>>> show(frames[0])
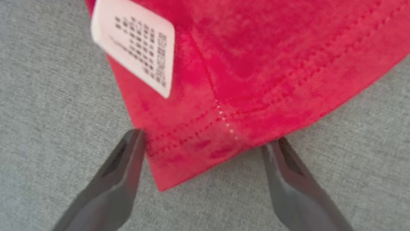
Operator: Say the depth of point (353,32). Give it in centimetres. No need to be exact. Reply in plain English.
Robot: The depth is 8 cm.
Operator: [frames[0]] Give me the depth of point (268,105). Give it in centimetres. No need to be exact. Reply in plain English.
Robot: That's 9 cm.
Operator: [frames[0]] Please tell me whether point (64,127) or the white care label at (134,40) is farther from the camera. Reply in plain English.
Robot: Point (64,127), it's more distant.
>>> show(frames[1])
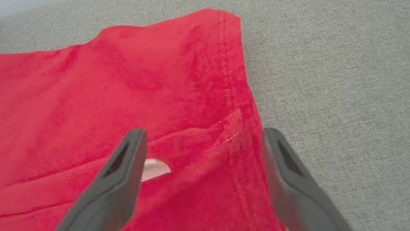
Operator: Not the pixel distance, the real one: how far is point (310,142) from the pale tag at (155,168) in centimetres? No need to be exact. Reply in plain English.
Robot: Just about 10 cm.
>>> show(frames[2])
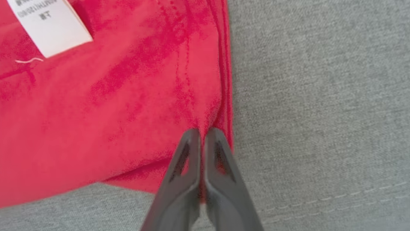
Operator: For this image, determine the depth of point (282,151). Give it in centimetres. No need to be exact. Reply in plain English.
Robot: Point (282,151) sits about 12 cm away.
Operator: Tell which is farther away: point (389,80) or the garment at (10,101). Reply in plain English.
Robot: It would be the garment at (10,101).
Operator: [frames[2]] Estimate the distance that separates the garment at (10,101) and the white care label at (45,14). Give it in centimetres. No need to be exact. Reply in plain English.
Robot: roughly 5 cm
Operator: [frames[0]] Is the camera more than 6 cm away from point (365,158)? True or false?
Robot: True.
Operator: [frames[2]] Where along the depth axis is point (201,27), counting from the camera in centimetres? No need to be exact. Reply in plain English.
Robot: Depth: 12 cm.
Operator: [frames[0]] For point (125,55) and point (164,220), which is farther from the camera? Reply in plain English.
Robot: The farther one is point (164,220).
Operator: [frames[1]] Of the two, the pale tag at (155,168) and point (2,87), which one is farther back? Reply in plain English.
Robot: The farther one is point (2,87).
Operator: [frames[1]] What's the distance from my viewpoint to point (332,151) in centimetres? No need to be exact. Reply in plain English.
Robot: It's about 19 cm away.
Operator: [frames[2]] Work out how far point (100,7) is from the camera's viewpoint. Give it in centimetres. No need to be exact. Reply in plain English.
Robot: 13 cm, roughly.
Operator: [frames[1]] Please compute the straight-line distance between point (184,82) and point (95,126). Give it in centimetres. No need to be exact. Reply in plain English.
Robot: It's about 7 cm.
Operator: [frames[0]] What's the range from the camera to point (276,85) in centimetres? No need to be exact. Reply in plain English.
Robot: 9 cm.
